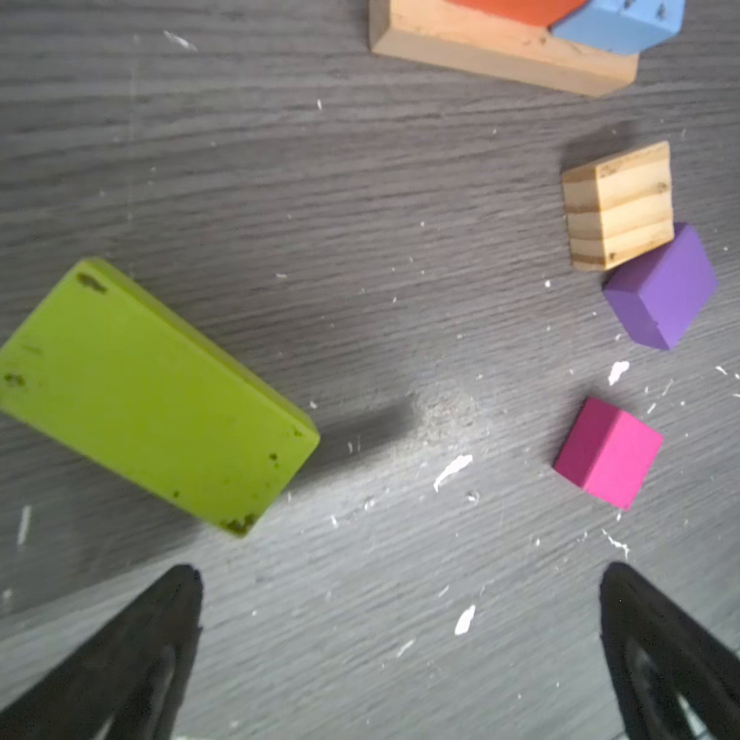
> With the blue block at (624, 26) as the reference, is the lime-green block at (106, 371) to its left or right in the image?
left
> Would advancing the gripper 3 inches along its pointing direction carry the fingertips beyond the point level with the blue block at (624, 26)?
yes
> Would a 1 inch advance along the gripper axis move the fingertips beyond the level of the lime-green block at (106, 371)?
yes
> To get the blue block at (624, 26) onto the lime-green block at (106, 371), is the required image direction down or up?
down
